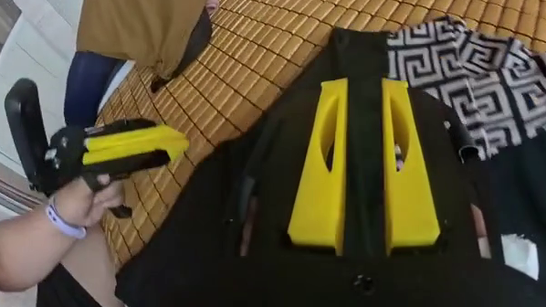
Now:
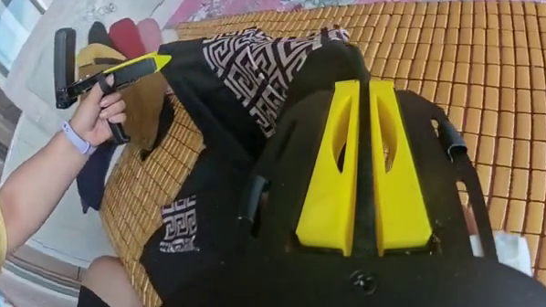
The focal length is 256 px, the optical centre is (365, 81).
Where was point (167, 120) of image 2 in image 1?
[200, 41]
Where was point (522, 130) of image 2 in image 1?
out of view
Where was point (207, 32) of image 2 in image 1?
out of view
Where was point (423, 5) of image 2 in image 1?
out of view
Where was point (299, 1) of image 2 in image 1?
out of view
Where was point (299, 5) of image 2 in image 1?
out of view
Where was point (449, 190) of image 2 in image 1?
on the gripper
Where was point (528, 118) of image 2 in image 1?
out of view
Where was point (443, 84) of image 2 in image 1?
out of view
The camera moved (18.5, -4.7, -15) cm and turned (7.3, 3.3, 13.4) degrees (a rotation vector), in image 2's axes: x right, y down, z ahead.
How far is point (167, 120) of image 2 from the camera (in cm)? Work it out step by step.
Same point in image 1: (200, 41)
Lens distortion: too large to triangulate
Estimated depth ≈ 53.1 cm
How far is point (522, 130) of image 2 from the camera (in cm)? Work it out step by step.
Same point in image 1: out of view, so can't triangulate
Estimated depth ≈ 29.1 cm
